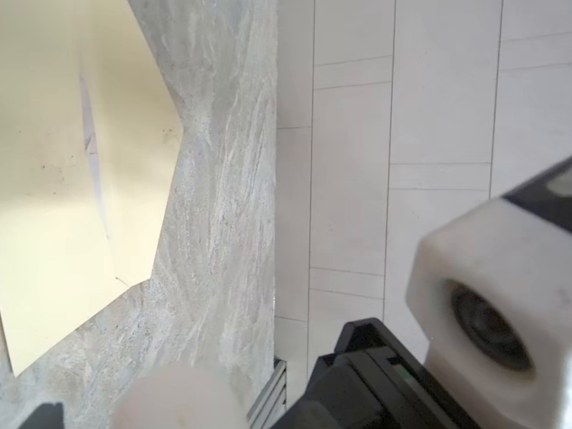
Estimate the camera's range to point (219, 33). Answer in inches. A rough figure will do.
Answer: 17 in.
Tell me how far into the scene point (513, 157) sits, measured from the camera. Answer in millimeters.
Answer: 668 mm.
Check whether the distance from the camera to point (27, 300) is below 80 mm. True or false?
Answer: False.
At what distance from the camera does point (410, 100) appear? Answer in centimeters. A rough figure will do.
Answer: 69 cm.
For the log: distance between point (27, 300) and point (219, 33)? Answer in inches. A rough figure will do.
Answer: 14 in.
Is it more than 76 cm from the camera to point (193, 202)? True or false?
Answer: False.
